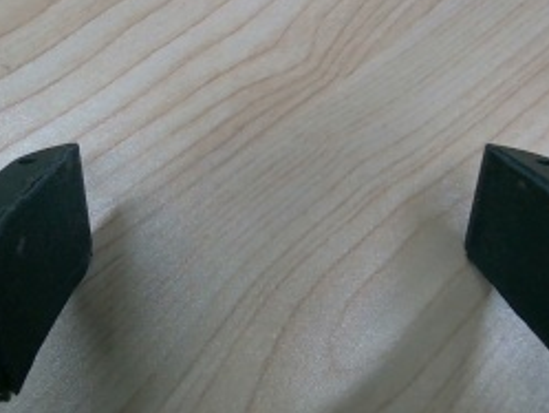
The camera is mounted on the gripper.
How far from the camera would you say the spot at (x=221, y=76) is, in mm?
116 millimetres.

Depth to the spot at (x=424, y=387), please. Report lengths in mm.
Estimated at 93 millimetres.

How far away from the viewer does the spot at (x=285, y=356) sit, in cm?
The camera is 9.4 centimetres from the spot at (x=285, y=356).

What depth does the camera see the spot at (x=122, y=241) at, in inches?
Depth: 3.9 inches.

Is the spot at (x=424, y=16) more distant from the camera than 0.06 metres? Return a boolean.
true

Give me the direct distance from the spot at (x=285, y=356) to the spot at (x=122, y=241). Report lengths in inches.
Around 1.6 inches.

